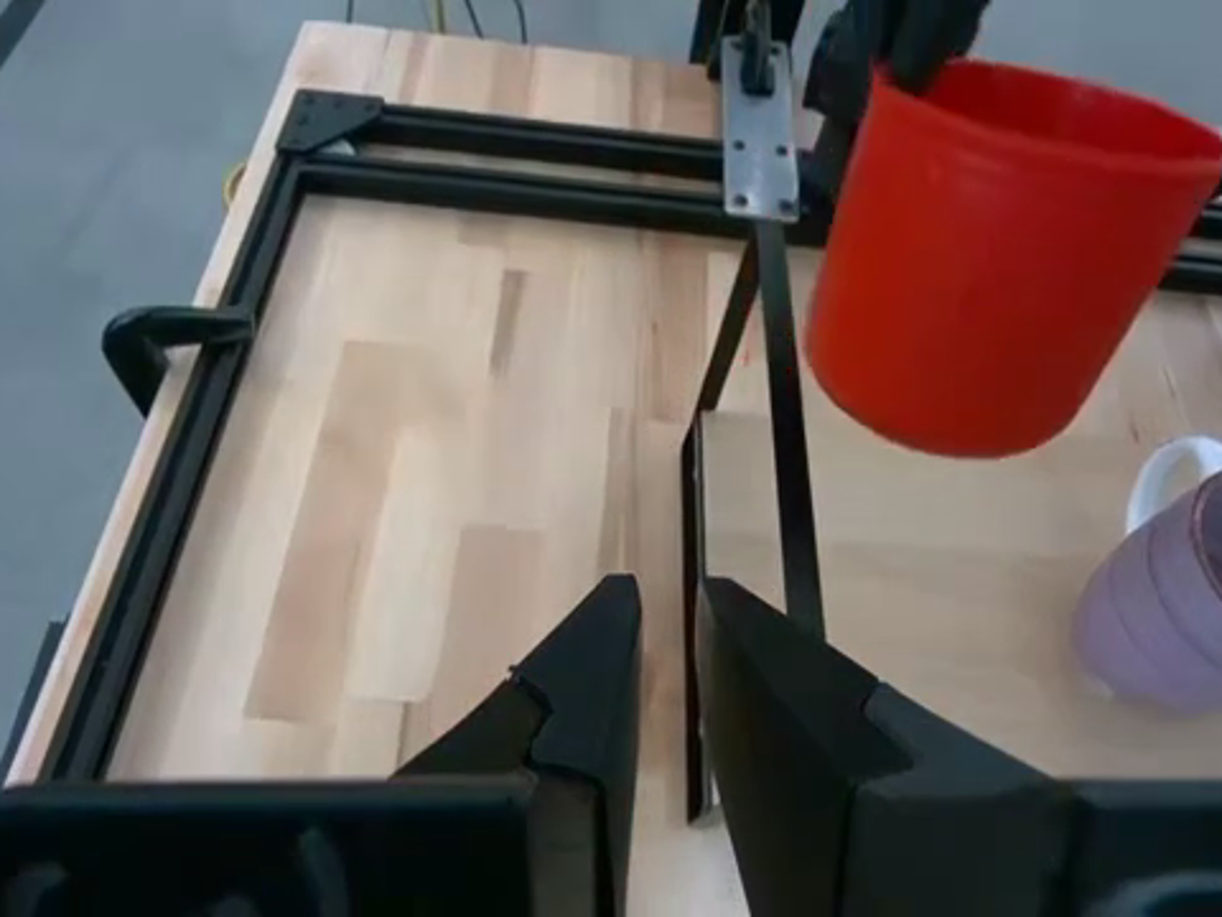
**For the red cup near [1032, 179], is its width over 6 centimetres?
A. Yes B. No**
A

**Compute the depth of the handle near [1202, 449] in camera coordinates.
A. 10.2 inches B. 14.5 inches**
B

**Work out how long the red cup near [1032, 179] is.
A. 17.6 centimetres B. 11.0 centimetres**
B

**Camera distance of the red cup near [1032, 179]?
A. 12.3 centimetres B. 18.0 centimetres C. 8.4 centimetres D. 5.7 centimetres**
B

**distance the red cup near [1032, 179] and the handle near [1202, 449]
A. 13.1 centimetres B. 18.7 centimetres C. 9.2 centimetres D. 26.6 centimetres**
D

